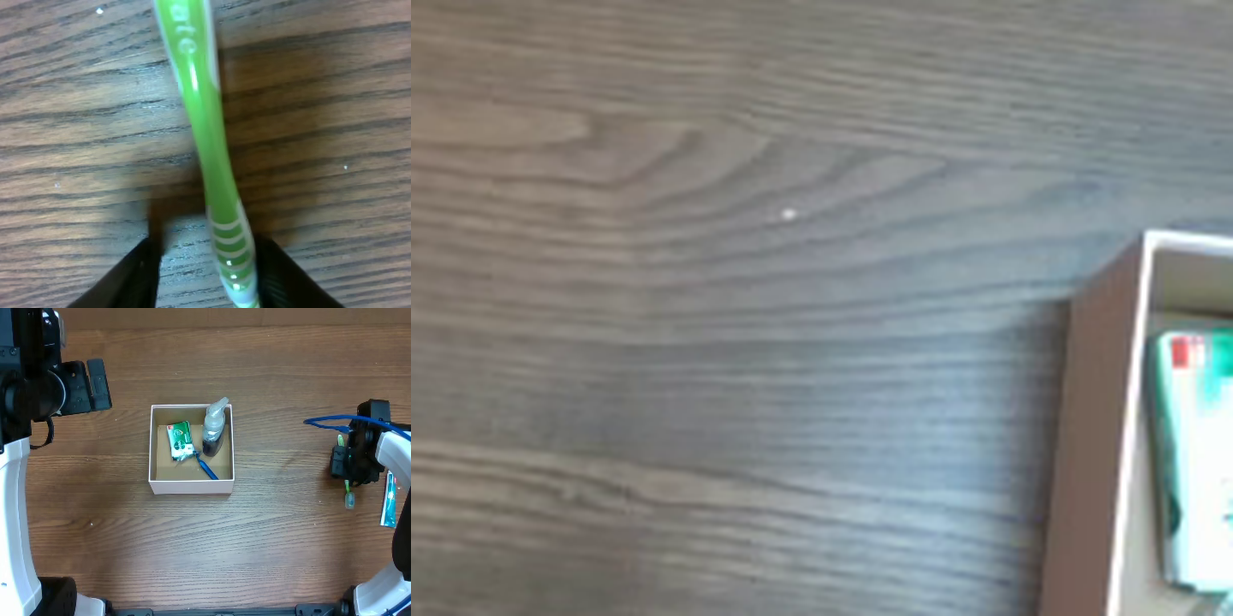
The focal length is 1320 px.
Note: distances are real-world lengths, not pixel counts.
Q1. Say how far pixel x=781, y=391 is from pixel x=599, y=585.
A1. About 91 millimeters, straight-line.

Q2. depth of pixel x=899, y=464
A2. Close to 460 millimeters.

Q3. How far back from the lens is pixel x=599, y=585?
A3. It's 451 millimeters away.

Q4. Please report the distance between the lens and pixel x=781, y=391.
A4. It's about 464 millimeters away.

Q5. How far is pixel x=899, y=464 away from pixel x=871, y=455?
A5. That's roughly 10 millimeters.

Q6. Depth to pixel x=871, y=455, please.
A6. 460 millimeters, roughly.

